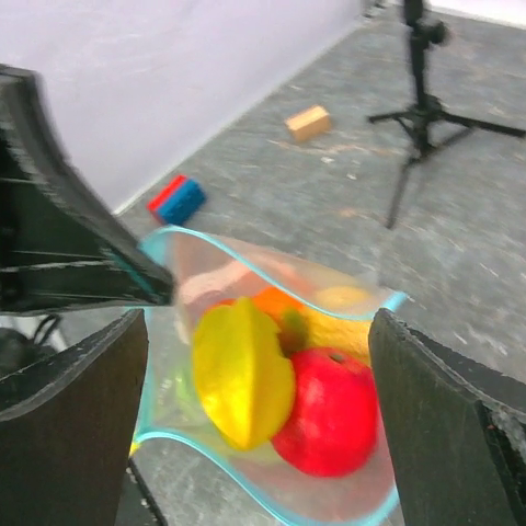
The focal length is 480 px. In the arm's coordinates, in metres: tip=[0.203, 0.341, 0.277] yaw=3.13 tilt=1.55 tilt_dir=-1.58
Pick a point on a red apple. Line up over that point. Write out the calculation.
Red apple: at (324, 441)
Going straight down, the gripper lands at: (350, 457)
Offset right in the image ≈ -0.011 m
Offset up in the image ≈ 0.007 m
Image right, in the arm's axes = (cos(yaw), sin(yaw)) = (cos(3.13), sin(3.13)) = (-1.000, 0.012)
Image up, in the arm's axes = (-sin(yaw), cos(yaw)) = (-0.012, -1.000)
Move = offset right · image right + offset up · image up = -0.011 · (-1.000, 0.012) + 0.007 · (-0.012, -1.000) = (0.011, -0.007) m
Target = tip + move = (0.203, 0.341) + (0.011, -0.007) = (0.214, 0.334) m
Distance to move = √(0.011² + (-0.007)²) = 0.013 m
Lined up to begin with (within 0.02 m)? 0.013 < 0.02, so yes
